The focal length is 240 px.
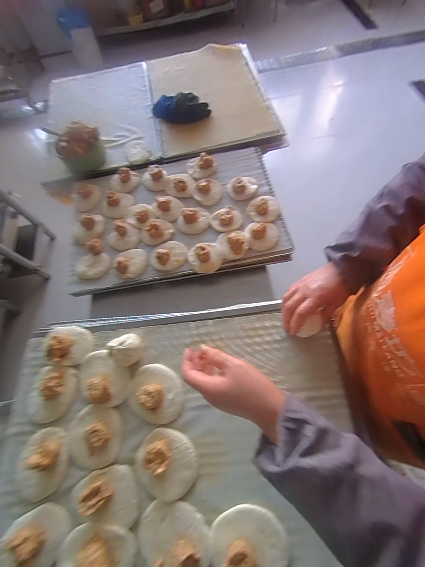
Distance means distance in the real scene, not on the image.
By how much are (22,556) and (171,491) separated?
0.681ft

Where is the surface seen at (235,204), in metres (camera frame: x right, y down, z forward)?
(0.065, -0.226, 0.682)

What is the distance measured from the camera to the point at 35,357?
0.468m

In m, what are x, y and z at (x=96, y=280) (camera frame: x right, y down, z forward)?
(-0.304, -0.007, 0.625)

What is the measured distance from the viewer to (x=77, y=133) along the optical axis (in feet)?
2.327

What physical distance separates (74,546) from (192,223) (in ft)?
2.135

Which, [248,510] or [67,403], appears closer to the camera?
[248,510]

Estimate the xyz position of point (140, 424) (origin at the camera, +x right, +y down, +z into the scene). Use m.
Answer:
(-0.125, 0.245, 0.414)

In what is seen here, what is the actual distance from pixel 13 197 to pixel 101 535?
5.712 feet

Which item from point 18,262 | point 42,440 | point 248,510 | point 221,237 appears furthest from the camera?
point 18,262

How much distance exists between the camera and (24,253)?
1609 mm

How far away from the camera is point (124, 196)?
0.725m

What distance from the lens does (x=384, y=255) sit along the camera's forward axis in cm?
36.7

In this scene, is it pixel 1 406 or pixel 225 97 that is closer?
pixel 1 406

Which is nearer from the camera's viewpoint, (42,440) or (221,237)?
(42,440)

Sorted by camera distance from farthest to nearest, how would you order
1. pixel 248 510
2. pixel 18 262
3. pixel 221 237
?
pixel 18 262, pixel 221 237, pixel 248 510

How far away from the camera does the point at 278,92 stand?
2.229 metres

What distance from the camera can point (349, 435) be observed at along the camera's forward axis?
25.7cm

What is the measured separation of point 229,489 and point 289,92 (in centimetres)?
289.8

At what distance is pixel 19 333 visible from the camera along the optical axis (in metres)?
1.489

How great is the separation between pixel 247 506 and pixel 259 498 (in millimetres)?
21

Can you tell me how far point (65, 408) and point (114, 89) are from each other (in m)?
1.128

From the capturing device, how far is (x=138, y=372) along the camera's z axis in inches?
17.49
